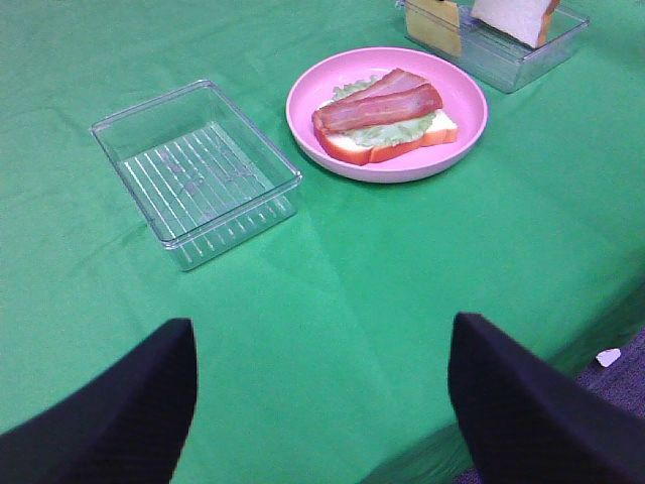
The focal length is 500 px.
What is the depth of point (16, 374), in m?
0.380
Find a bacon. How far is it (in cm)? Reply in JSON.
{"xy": [346, 115], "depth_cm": 51.7}
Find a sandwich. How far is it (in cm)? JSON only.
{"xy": [375, 120], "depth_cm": 51.1}
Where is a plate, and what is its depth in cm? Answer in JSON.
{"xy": [465, 101], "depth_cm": 54.6}
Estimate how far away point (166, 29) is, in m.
0.708
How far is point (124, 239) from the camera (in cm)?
46.1
